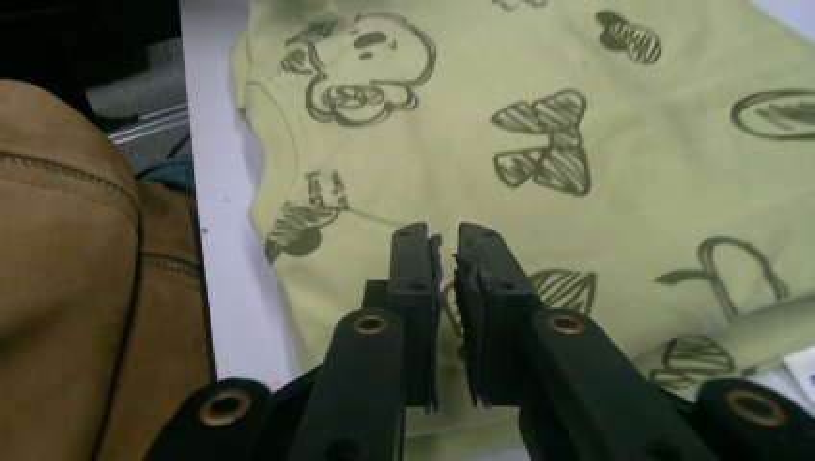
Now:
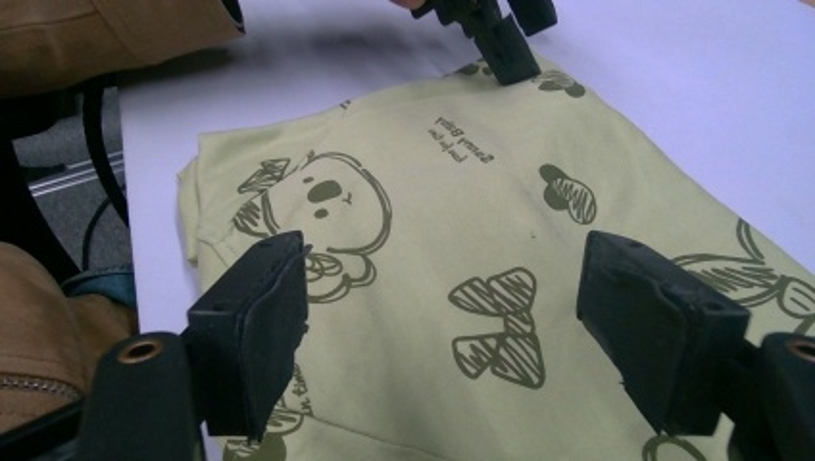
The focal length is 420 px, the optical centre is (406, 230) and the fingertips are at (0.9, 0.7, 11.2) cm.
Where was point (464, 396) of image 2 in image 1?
[503, 202]
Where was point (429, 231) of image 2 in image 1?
[474, 66]
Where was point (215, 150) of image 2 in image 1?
[265, 14]
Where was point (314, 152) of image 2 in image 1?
[361, 13]
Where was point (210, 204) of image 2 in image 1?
[259, 53]
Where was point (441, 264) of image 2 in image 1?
[485, 92]
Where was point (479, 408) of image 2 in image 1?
[518, 211]
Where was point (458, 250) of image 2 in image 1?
[503, 80]
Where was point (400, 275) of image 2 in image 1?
[443, 103]
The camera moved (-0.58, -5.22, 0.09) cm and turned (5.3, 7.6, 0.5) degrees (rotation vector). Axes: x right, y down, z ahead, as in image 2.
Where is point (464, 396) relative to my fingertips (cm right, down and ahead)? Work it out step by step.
Same point in image 1: (503, 202)
Lens distortion: small
Without the rotation = (503, 202) rotated by (-5.3, -7.6, -0.5) degrees = (445, 241)
Parallax in y = 241 − 396 = -155 px
Pixels from centre = 241 − 230 = 11 px
Depth = (focal length × move down − pixels from centre × move ahead) ÷ parallax = (420 × (-5.22) − 11 × 0.09) ÷ (-155) = (-2192.4 − 0.99) ÷ (-155) = -2193.39 ÷ (-155) = 14.2 cm
Right of the camera = (x − centre x) × depth ÷ focal length = (464 − 406) × 14.2 ÷ 420 = 2.0 cm
Down from the camera = (y − centre y) × depth ÷ focal length = (396 − 230) × 14.2 ÷ 420 = 5.6 cm
Offset = (right, down, depth) − fingertips = (2.0, 5.6, 14.2) − (0.9, 0.7, 11.2) = (1.1, 4.9, 3.0) cm
Would the fingertips close on that exact spot? no
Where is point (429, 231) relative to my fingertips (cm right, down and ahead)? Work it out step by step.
Same point in image 1: (474, 66)
Lens distortion: small
Without the rotation = (474, 66) rotated by (-5.3, -7.6, -0.5) degrees = (415, 111)
Parallax in y = 111 − 231 = -120 px
Pixels from centre = 111 − 230 = -119 px
Depth = (focal length × move down − pixels from centre × move ahead) ÷ parallax = (420 × (-5.22) − (-119) × 0.09) ÷ (-120) = (-2192.4 − (-10.71)) ÷ (-120) = -2181.69 ÷ (-120) = 18.2 cm
Right of the camera = (x − centre x) × depth ÷ focal length = (429 − 406) × 18.2 ÷ 420 = 1.0 cm
Down from the camera = (y − centre y) × depth ÷ focal length = (231 − 230) × 18.2 ÷ 420 = 0.0 cm
Offset = (right, down, depth) − fingertips = (1.0, 0.0, 18.2) − (0.9, 0.7, 11.2) = (0.1, -0.7, 7.0) cm
Would the fingertips close on that exact spot? no
